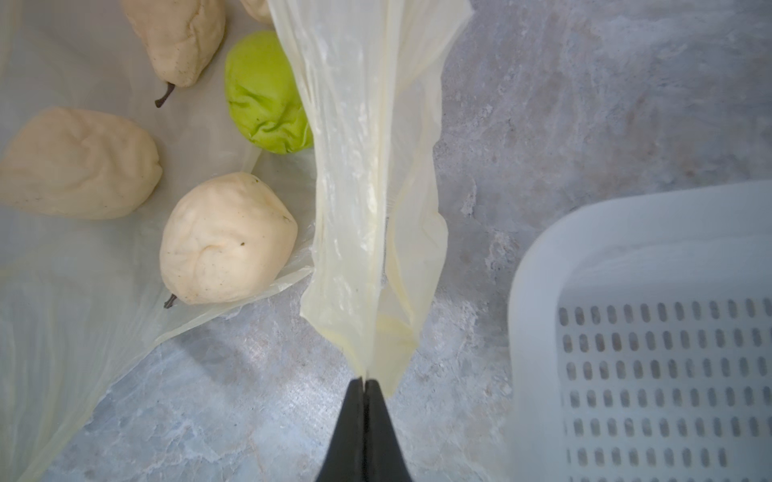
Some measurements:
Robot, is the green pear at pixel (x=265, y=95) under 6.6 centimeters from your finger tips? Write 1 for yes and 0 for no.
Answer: 0
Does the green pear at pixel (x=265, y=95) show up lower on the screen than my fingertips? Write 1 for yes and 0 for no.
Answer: 0
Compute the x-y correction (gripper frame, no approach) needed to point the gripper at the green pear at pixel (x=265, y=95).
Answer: 6.4 centimeters left, 8.9 centimeters up
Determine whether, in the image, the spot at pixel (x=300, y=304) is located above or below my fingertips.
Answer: above
